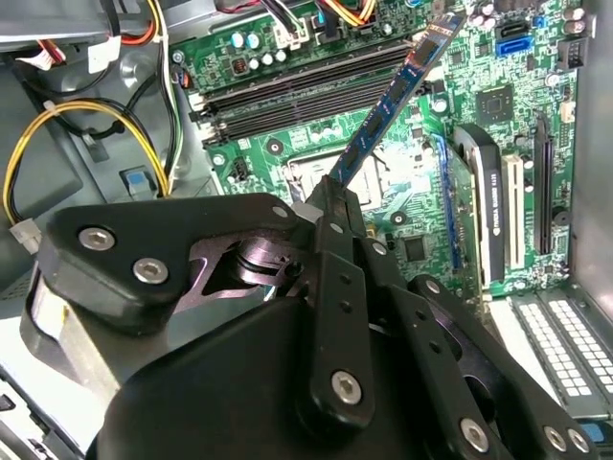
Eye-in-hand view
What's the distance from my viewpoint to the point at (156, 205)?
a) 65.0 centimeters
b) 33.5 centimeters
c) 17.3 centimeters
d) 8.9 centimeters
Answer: d
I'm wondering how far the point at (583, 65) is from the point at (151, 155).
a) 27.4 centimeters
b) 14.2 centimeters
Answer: a
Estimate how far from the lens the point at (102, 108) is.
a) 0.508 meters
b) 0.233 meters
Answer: b
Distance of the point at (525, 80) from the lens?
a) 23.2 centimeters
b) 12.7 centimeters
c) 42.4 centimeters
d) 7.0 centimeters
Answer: a
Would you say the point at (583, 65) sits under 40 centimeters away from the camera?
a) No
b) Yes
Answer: b
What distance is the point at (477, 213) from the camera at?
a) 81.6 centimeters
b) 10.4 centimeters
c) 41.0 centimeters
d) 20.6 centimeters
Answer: d
